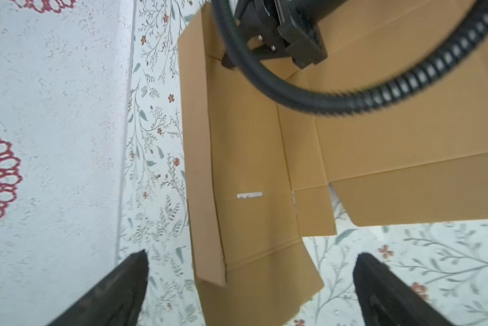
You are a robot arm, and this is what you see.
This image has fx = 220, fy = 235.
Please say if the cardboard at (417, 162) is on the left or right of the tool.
Right
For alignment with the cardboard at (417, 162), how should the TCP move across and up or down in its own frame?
Right 0.153 meters; down 0.023 meters
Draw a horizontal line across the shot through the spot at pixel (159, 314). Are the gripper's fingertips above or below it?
Above
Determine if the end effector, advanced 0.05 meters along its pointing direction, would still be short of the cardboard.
Yes
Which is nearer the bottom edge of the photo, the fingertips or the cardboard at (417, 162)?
The fingertips
